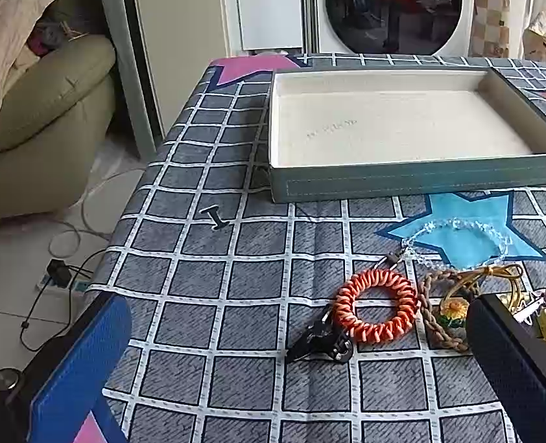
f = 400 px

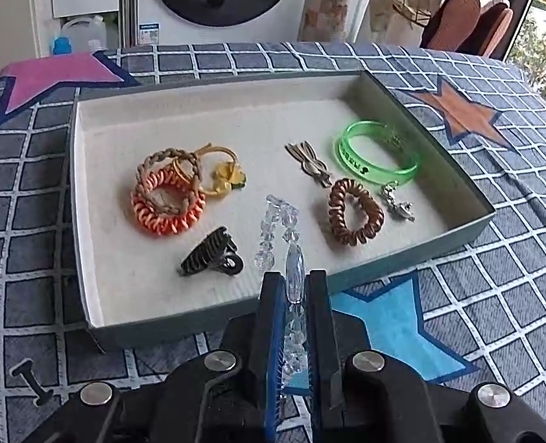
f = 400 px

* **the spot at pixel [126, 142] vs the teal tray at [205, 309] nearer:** the teal tray at [205, 309]
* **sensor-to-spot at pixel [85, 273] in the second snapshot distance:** 0.211m
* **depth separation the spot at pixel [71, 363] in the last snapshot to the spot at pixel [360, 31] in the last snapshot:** 1.006m
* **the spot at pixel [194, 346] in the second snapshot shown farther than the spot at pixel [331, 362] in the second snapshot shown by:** 0.138m
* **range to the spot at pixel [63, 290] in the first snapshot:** 0.974m
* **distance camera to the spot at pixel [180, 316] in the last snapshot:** 0.195m
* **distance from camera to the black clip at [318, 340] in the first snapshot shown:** 0.220m
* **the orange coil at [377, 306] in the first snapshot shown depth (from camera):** 0.248m
